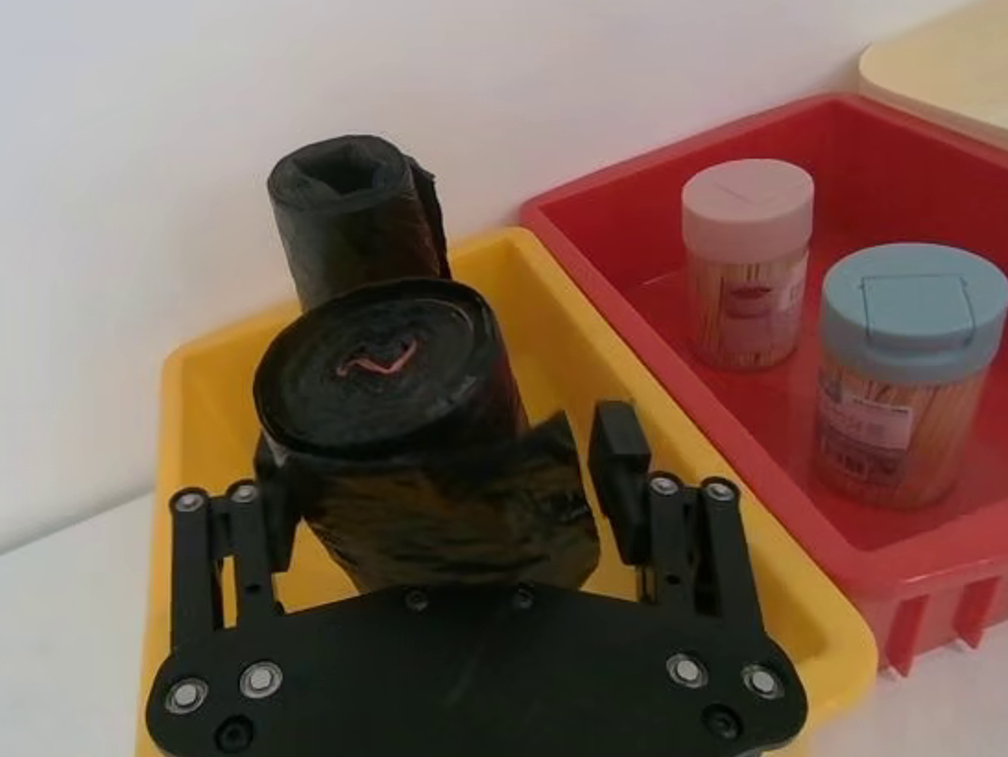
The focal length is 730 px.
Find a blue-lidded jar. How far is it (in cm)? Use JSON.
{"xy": [912, 311], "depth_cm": 22.1}
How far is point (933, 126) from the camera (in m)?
0.321
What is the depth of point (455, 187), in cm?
35.7
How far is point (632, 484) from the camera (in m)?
0.154
